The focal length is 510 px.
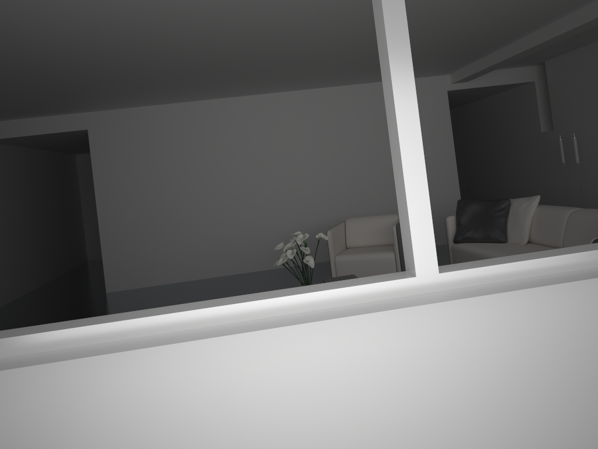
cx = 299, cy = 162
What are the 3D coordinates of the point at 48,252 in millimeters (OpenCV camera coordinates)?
(-4297, 1542, 8809)

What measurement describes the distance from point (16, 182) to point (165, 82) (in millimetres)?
3771

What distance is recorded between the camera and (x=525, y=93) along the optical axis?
8.13 meters

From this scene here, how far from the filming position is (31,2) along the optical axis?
302 cm

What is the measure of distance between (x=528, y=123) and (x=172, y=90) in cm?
552

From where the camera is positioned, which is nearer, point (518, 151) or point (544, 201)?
point (544, 201)

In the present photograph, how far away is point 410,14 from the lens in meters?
4.24

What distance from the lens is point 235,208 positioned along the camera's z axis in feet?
23.9

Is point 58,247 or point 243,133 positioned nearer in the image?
point 243,133

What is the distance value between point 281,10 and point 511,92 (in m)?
6.07

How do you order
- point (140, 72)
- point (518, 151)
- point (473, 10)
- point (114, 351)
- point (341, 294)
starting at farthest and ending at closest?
point (518, 151) > point (140, 72) > point (473, 10) > point (341, 294) > point (114, 351)

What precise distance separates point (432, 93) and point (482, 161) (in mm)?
2856

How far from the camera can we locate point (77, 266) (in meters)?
10.2

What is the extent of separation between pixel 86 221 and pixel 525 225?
895 cm

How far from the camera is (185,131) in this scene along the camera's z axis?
7.25m

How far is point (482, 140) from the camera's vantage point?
32.0 feet

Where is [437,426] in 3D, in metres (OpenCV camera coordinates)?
(0.55, 1.04, 2.04)

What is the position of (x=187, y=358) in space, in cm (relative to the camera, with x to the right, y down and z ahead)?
(-42, 74, 194)

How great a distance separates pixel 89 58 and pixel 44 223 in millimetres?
5466

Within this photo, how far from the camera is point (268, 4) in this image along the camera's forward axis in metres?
3.57

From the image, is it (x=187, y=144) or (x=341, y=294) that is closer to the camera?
(x=341, y=294)

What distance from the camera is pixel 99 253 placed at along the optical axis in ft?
35.8

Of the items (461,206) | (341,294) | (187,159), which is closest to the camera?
(341,294)
